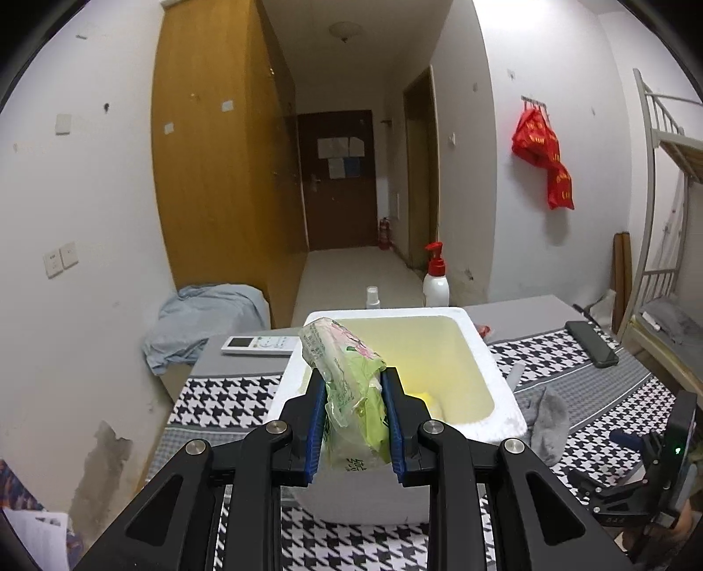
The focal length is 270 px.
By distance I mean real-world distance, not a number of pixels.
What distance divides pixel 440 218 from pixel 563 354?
6.064ft

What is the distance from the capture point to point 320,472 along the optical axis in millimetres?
153

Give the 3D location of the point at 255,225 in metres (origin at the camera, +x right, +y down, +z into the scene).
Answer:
(-0.509, -0.422, 1.309)

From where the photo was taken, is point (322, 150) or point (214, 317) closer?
point (214, 317)

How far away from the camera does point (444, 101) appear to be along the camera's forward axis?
4.884ft

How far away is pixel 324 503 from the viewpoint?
18.2 cm

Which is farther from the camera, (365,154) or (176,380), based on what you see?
(365,154)

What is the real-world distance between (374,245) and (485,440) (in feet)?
13.177

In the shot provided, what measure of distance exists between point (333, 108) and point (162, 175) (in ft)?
9.664

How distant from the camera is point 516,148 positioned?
3.460ft

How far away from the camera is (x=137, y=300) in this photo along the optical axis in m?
1.009

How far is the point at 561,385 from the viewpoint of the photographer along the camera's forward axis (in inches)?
13.78

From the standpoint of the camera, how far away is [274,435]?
7.0 cm

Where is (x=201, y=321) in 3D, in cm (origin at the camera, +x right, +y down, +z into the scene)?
(-71.3, 7.5, 112.5)

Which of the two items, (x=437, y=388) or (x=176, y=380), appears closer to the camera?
(x=437, y=388)

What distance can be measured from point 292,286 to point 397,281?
3.552 feet

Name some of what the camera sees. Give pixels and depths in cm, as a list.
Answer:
- foam box (483, 352): 21.4 cm
- tissue pack (351, 395): 9.2 cm

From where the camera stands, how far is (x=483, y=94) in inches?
40.52
